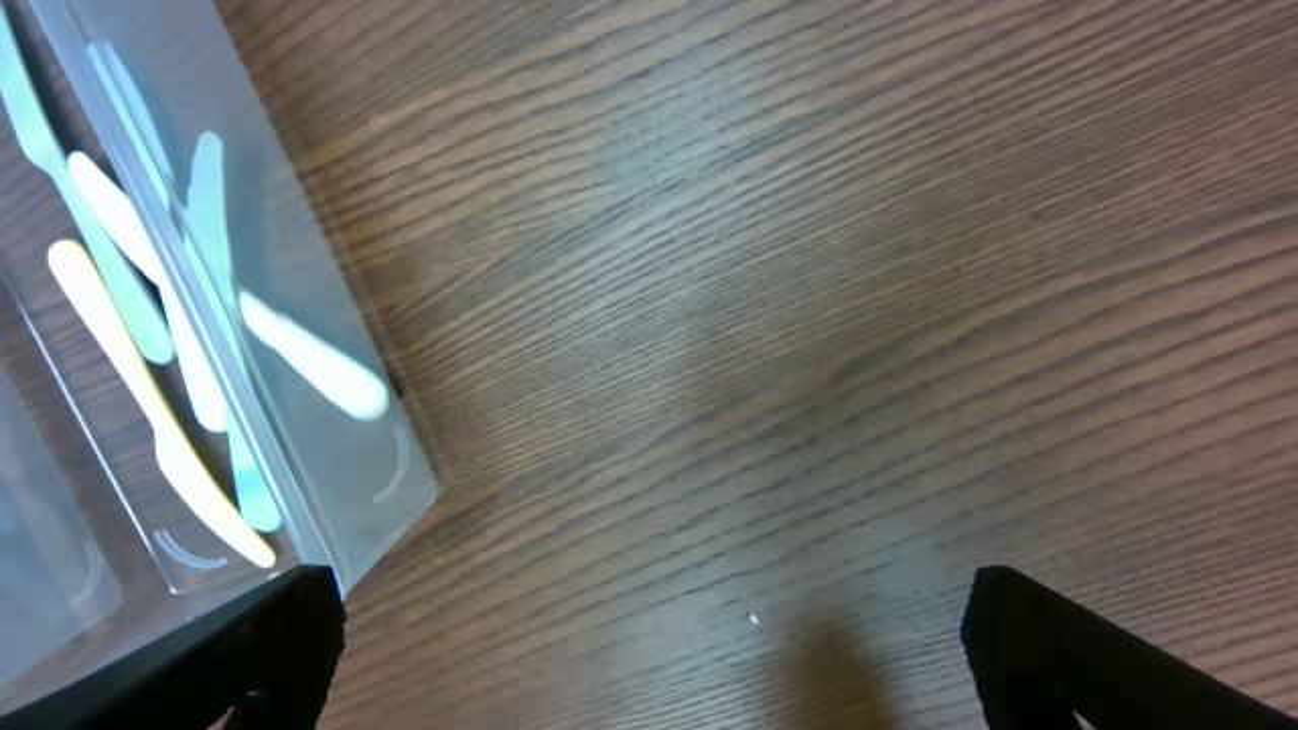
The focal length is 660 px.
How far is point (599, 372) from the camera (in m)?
0.276
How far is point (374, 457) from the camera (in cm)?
30.0
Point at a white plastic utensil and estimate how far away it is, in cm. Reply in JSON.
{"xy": [78, 280], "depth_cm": 29.7}
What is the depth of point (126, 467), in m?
0.322
